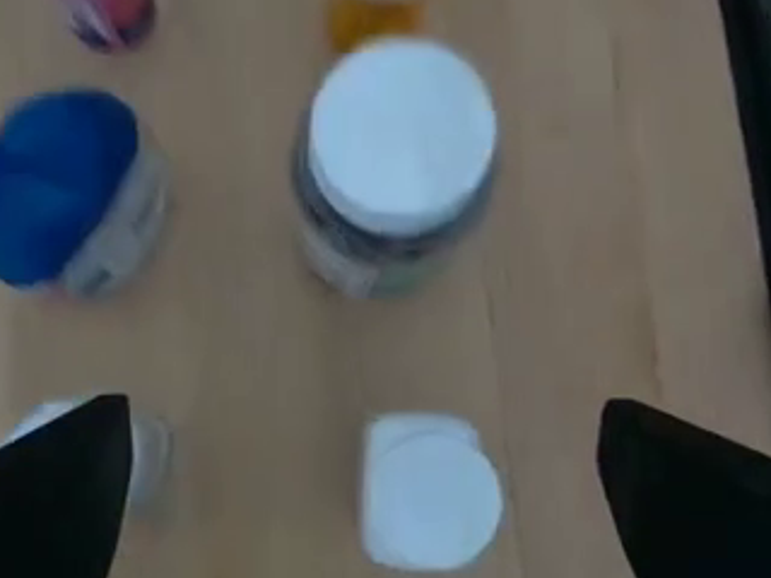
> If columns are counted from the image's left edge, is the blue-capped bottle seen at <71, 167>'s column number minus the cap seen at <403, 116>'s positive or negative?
Negative
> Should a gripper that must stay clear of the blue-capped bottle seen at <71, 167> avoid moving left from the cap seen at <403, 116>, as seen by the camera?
Yes
